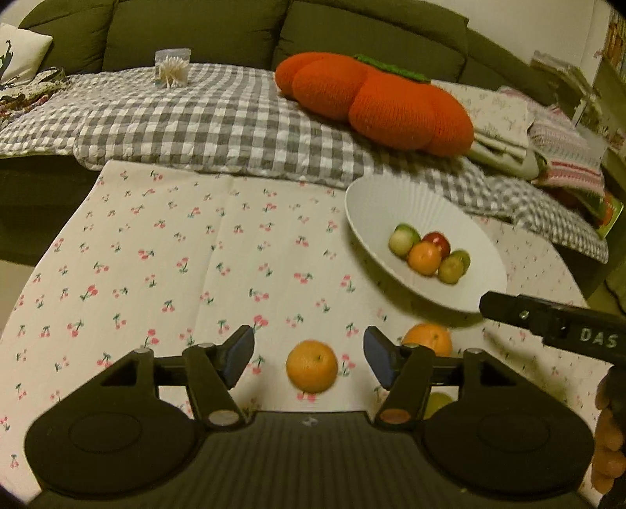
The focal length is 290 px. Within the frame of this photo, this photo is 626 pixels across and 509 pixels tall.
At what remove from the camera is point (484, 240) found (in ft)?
1.072

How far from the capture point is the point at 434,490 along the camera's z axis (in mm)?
37

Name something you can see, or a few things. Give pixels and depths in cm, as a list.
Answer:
- cherry-print cloth (156, 250): 24.6 cm

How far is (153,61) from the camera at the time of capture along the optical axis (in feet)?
2.007

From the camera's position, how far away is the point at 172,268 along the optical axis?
0.776ft

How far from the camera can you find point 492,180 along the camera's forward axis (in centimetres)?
56.1

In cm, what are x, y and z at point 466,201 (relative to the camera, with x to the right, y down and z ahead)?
(25.2, -9.8, 41.2)

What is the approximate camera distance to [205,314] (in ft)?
0.708

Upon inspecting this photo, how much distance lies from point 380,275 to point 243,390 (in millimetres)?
167

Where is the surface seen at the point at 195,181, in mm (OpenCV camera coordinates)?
(-139, -100, 330)

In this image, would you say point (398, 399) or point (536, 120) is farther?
point (536, 120)

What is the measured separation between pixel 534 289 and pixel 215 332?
0.429m

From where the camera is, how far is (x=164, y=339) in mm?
191

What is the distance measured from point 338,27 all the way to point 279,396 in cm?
90.7

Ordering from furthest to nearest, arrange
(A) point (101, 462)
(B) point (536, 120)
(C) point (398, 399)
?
(B) point (536, 120)
(C) point (398, 399)
(A) point (101, 462)

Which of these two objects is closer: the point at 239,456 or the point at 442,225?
the point at 239,456

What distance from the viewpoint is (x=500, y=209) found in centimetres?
41.6

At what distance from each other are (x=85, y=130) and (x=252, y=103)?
25.8 cm
